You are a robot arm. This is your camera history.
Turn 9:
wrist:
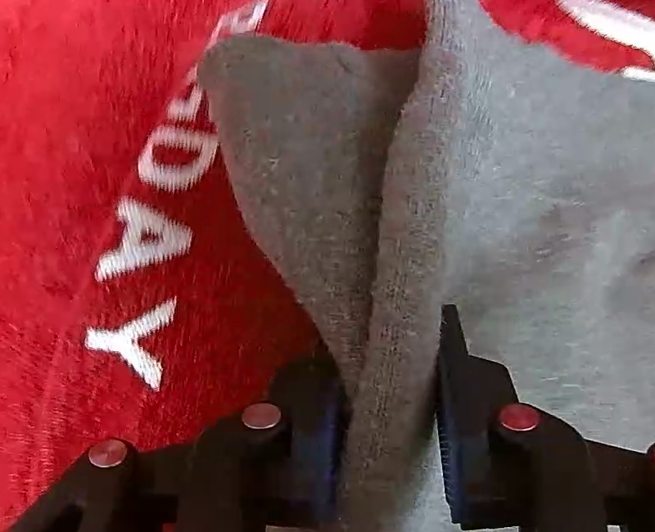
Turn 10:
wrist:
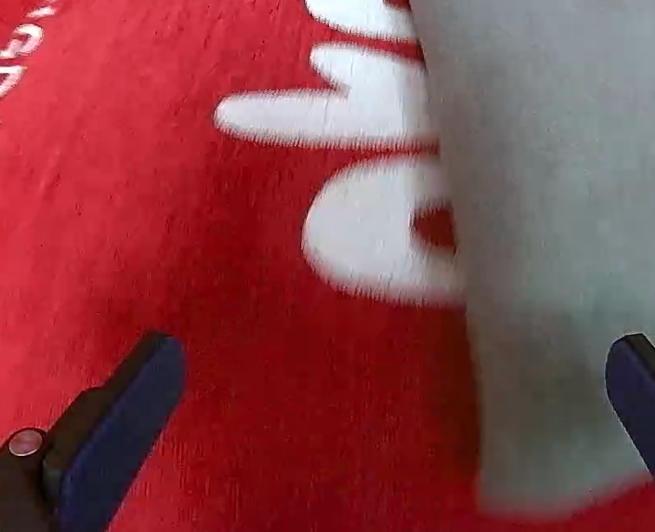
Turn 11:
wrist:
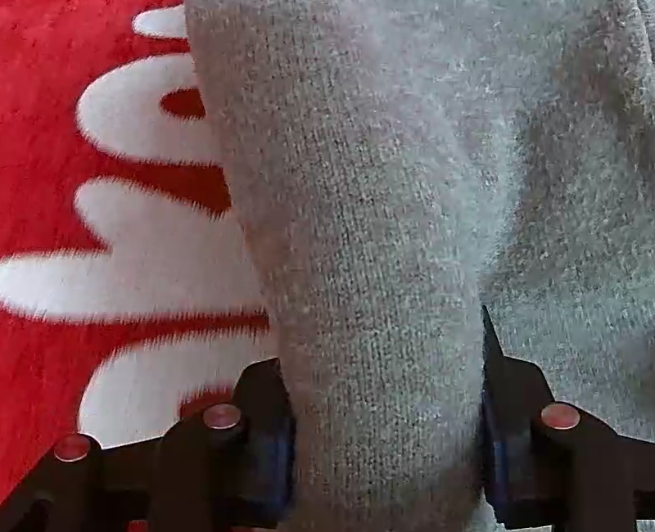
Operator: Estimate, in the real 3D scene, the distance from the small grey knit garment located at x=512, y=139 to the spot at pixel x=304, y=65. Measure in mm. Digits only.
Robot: 77
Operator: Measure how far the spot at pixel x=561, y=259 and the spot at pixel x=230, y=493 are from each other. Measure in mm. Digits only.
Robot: 110
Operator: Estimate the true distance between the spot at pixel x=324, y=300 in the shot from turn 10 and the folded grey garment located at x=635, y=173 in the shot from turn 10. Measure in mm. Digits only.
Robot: 120
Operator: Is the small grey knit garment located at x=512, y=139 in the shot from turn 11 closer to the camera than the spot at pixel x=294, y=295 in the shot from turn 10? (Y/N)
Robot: Y
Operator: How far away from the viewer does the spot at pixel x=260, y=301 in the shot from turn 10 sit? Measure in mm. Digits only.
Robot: 181
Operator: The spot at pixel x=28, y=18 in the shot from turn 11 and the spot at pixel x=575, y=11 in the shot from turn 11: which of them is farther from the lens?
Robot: spot at pixel x=28, y=18 in the shot from turn 11
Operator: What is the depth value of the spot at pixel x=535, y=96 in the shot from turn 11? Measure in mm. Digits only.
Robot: 144
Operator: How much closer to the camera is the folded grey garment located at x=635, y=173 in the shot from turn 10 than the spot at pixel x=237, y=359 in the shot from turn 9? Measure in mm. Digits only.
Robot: 42
